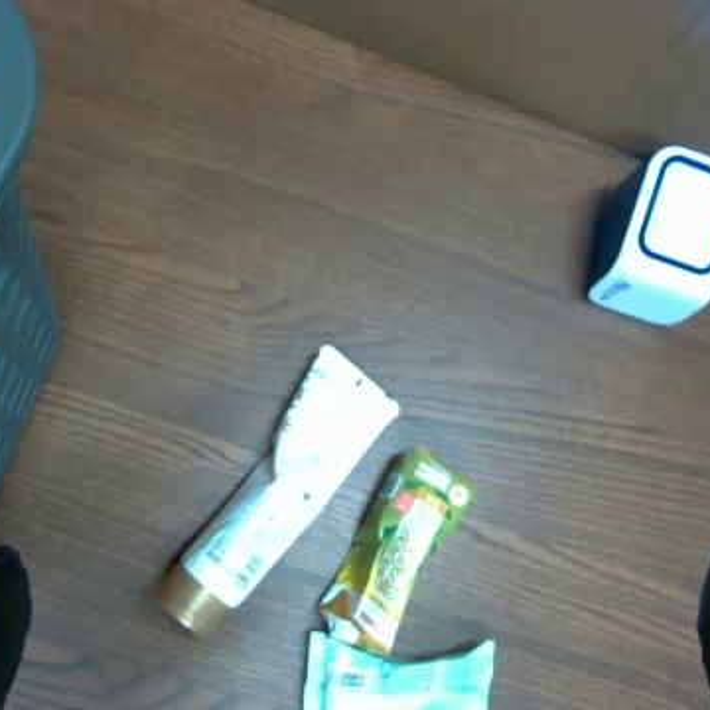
**Question:** x, y, z in meters of the packet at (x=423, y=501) relative to the camera (x right, y forward, z up)?
**Answer:** (0.047, 0.440, -0.099)

